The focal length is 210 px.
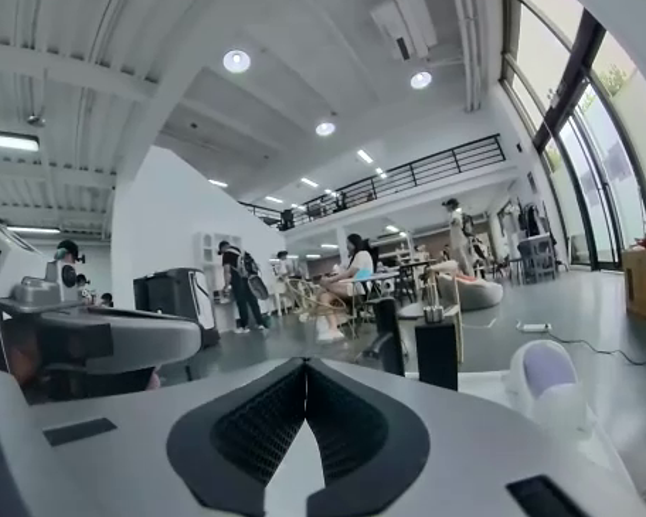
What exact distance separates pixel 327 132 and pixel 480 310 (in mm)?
5558

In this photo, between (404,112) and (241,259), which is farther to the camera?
(404,112)

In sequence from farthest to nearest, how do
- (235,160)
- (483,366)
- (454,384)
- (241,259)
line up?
(235,160) → (241,259) → (483,366) → (454,384)

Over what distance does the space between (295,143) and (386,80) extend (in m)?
3.55

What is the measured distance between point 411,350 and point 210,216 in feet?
13.92

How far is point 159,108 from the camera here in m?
1.34

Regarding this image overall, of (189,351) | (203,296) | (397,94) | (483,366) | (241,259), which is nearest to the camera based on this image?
(189,351)

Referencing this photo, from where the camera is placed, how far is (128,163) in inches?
73.68

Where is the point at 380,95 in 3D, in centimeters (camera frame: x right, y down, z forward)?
(156.7, -428.5, 475.6)

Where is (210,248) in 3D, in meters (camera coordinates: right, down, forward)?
(-2.174, -0.187, 3.820)

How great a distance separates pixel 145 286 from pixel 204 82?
5.00 m

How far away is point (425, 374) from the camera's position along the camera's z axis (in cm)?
31.3

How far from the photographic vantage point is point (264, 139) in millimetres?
6350

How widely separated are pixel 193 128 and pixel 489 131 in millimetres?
8351

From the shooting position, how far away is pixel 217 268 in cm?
384.9

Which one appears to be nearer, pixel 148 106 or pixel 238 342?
pixel 148 106

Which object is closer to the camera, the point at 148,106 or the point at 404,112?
the point at 148,106

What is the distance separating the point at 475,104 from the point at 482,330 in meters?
6.00

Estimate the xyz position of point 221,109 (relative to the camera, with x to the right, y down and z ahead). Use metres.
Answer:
(-2.777, -4.155, 4.846)

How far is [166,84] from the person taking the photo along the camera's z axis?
46.14 inches

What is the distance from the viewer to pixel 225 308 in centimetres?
361.2

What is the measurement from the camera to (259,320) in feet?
11.09

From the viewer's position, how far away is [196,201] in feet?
12.49
